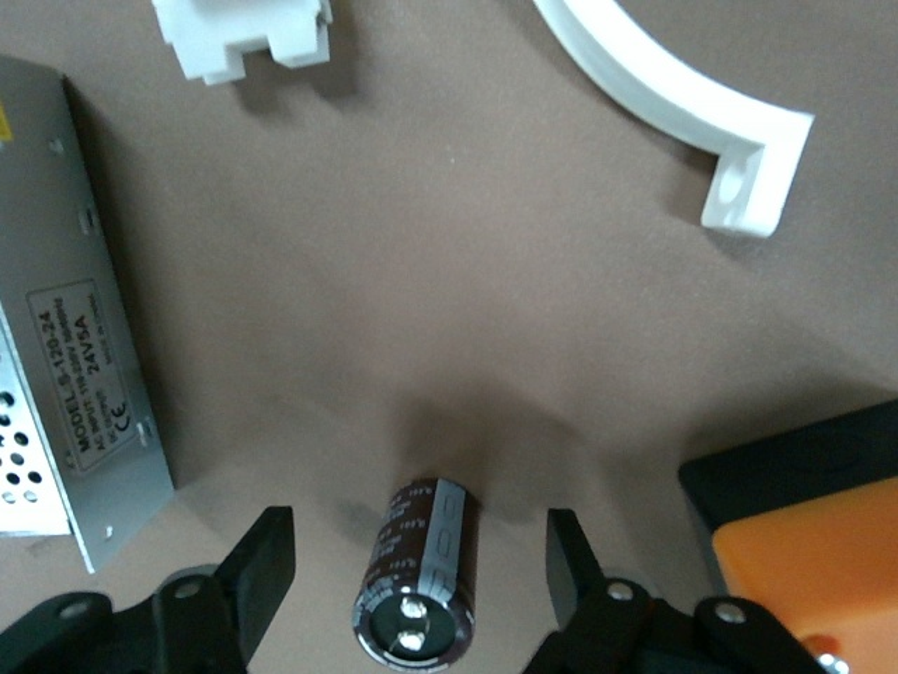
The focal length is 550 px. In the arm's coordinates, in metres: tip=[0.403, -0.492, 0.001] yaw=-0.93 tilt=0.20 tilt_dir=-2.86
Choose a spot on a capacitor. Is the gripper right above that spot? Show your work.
Capacitor: at (416, 569)
Spot straight below the gripper: (419, 548)
Gap right in the picture ≈ 0.004 m
Gap up in the picture ≈ 0.018 m (measured in the arm's xy plane; from this camera angle, the point appears below the landing spot)
Picture right, in the arm's axes = (cos(yaw), sin(yaw)) = (cos(-0.93), sin(-0.93)) = (0.598, -0.802)
Picture up, in the arm's axes = (-sin(yaw), cos(yaw)) = (0.802, 0.598)
Move = gap right · picture right + gap up · picture up = 0.004 · (0.598, -0.802) + 0.018 · (0.802, 0.598) = (0.017, 0.008) m
Target = tip + move = (0.403, -0.492) + (0.017, 0.008) = (0.420, -0.484) m
Length of the move = √(0.017² + 0.008²) = 0.019 m
Lined up (within 0.02 m)? 0.019 < 0.02, so yes
